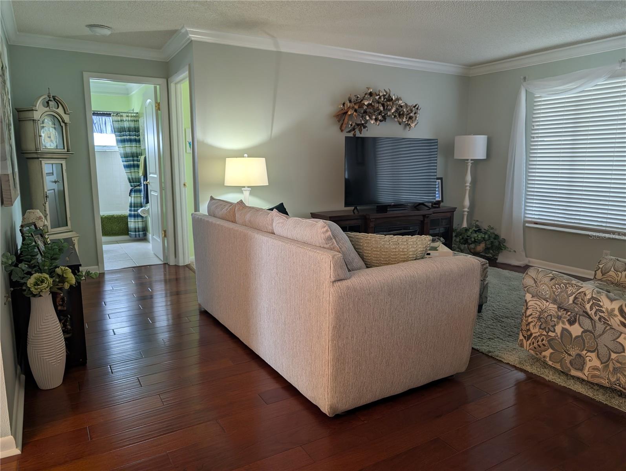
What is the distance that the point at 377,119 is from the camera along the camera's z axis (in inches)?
203

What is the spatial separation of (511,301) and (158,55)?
4.36 metres

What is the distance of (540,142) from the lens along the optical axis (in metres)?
5.05

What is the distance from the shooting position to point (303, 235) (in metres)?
2.26

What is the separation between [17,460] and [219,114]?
3279 mm

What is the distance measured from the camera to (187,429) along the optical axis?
80.1 inches

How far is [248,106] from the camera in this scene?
14.6ft

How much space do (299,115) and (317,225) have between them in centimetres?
285

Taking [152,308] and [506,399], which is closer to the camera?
[506,399]

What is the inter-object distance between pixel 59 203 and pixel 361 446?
389 cm

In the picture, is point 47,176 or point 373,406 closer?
point 373,406

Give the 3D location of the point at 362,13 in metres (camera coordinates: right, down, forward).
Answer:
(0.41, -1.82, 3.64)

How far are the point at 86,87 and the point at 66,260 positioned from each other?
2.73 metres

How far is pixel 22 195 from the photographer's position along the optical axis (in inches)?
169

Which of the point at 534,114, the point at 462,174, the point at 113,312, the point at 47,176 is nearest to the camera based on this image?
the point at 113,312

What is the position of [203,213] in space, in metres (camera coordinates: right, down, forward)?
(-0.95, -0.19, 3.86)

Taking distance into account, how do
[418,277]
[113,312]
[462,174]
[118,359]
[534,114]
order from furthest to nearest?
1. [462,174]
2. [534,114]
3. [113,312]
4. [118,359]
5. [418,277]

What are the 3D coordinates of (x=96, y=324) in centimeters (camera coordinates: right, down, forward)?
(-162, 67, 333)

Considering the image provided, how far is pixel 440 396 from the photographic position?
7.69 feet

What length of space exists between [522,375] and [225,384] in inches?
67.3

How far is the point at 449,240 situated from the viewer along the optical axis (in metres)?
5.51

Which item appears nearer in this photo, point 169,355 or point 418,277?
point 418,277

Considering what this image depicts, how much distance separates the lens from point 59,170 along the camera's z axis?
437 centimetres
